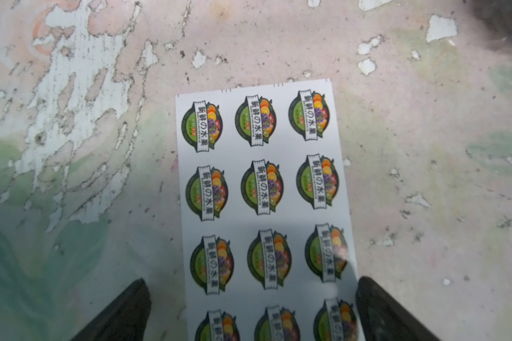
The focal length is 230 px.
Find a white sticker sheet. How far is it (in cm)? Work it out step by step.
Pixel: (271, 276)
Endpoints: (182, 222), (349, 209)
Apparent span = √((349 − 182)² + (222 − 209)²) = 168 px
Real span ≈ 7.3 cm
Distance = focal length × real span / apparent span = 230 × 7.3 / 168 = 10.0 cm
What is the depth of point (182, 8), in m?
0.112
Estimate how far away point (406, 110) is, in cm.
10.5
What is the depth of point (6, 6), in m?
0.114
